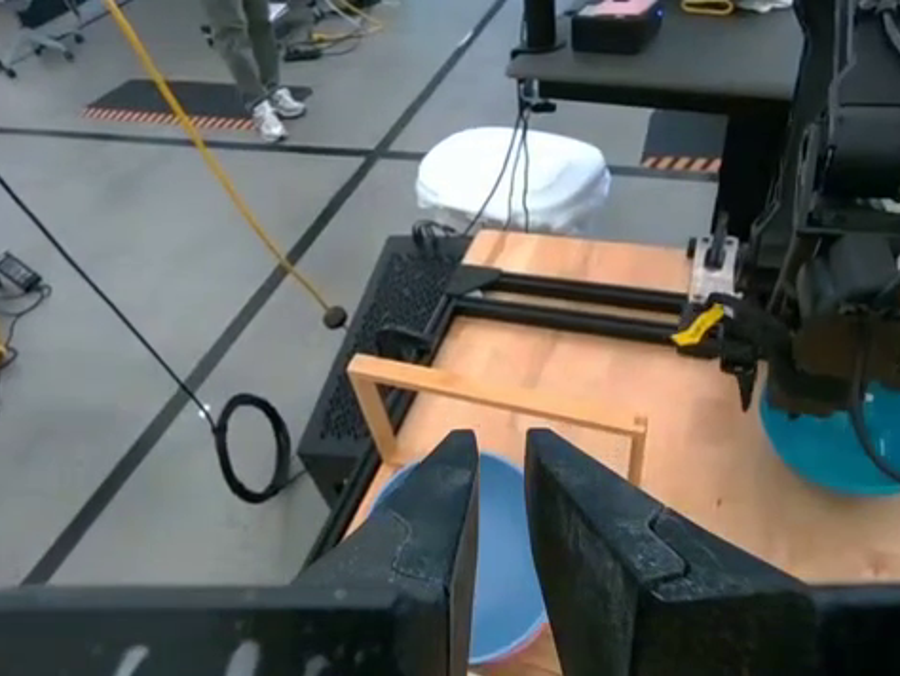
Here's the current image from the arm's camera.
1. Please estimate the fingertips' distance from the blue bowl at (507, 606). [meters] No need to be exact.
approx. 0.36 meters
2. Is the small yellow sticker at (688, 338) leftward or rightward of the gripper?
right
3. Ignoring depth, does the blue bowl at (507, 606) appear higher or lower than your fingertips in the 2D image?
lower
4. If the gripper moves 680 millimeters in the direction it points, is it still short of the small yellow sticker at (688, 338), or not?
no
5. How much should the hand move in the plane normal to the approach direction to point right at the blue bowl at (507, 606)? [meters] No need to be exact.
right: 0.03 meters; down: 0.26 meters
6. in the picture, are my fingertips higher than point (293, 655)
yes
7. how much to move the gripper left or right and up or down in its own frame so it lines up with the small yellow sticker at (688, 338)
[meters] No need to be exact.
right: 0.18 meters; down: 0.11 meters
